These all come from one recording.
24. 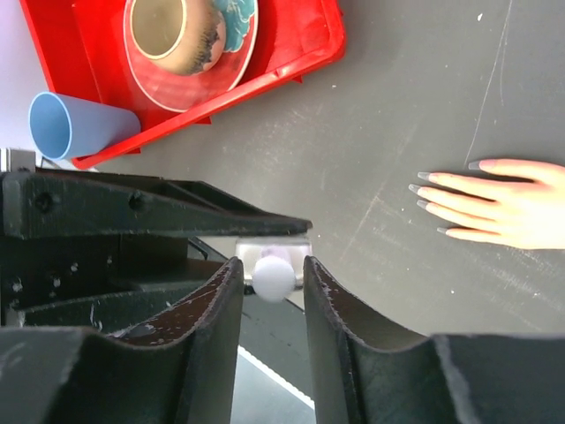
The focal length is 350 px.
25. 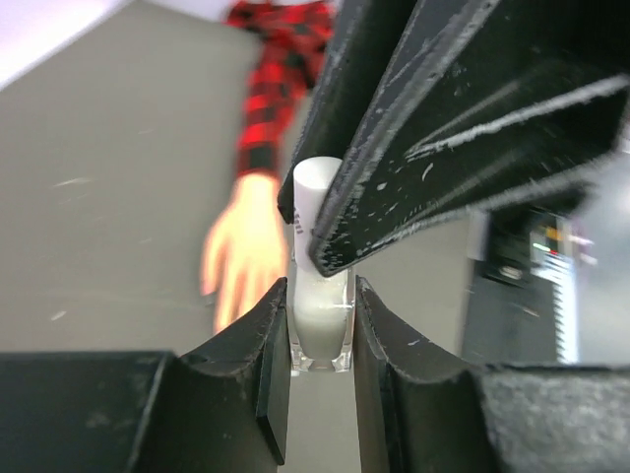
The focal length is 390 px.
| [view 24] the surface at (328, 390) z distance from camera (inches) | 3.0 |
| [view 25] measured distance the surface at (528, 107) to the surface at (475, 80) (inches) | 0.6 |
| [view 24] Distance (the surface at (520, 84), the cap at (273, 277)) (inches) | 13.7 |
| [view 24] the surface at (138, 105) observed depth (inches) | 21.3 |
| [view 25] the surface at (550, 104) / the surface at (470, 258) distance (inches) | 17.0 |
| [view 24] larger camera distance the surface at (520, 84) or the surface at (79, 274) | surface at (520, 84) |
